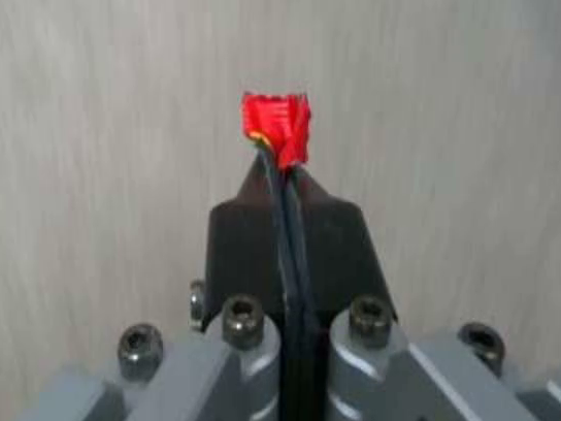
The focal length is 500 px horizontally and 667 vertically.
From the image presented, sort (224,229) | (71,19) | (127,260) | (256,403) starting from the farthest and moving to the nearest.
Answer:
(71,19) → (127,260) → (224,229) → (256,403)

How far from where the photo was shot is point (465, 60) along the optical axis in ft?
0.73

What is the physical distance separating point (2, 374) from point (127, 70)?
0.10 m

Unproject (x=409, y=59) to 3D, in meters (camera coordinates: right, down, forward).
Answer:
(0.055, -0.049, 0.222)

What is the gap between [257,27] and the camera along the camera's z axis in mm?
225

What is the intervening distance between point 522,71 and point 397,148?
6.5cm

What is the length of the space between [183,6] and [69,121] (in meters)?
0.07

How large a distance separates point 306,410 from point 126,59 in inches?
6.10

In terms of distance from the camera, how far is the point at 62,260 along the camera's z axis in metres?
0.18

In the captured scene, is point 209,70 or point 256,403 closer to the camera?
point 256,403

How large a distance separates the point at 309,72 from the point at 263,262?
0.405 ft

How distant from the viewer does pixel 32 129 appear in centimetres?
19.8

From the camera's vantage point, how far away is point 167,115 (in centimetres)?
20.4

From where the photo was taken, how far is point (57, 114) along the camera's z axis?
20.2 cm

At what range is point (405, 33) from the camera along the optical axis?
0.748ft

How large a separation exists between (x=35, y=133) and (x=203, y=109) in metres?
0.07

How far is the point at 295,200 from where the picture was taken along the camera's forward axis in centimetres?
12.0

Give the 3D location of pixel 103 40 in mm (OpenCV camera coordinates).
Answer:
(-79, -57, 218)

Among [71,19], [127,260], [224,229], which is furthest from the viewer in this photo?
[71,19]

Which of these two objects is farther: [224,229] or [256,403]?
[224,229]

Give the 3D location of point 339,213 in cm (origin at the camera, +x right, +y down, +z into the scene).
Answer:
(1.3, 0.1, 11.7)

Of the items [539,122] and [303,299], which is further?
[539,122]

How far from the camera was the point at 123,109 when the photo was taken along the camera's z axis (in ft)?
0.67
